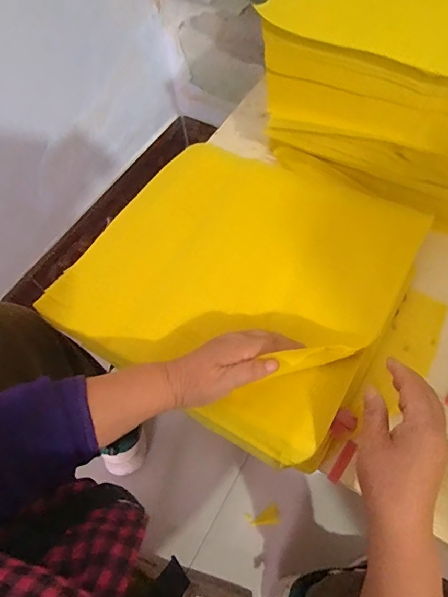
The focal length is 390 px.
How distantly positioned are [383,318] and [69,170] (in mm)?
769

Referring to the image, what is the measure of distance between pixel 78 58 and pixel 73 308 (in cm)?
60.9

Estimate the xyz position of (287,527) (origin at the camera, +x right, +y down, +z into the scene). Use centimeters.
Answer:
(11.9, 42.5, 71.7)

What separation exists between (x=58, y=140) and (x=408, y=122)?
0.698 m

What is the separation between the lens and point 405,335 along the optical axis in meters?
0.447

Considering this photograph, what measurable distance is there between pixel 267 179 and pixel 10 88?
1.611 feet

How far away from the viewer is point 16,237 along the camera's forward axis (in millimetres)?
863

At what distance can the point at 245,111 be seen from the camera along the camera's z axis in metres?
0.681

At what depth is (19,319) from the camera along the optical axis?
486 millimetres

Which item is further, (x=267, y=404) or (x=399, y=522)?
(x=267, y=404)

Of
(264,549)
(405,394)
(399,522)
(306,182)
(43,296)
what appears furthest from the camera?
(264,549)

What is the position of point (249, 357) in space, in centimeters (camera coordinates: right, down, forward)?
(2.4, 5.6, 36.6)

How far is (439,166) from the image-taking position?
451 mm

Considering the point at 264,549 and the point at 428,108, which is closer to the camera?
the point at 428,108

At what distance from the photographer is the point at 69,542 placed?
319mm

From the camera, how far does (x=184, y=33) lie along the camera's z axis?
3.084 feet

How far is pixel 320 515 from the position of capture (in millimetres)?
704

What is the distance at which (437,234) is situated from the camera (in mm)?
514

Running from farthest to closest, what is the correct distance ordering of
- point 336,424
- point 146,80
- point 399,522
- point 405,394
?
point 146,80 > point 336,424 > point 405,394 > point 399,522

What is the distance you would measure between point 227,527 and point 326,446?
0.469 metres

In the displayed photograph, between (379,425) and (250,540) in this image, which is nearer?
(379,425)

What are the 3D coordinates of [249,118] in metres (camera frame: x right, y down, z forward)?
(0.045, -0.303, 0.672)

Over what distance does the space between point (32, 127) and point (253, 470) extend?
0.787 m
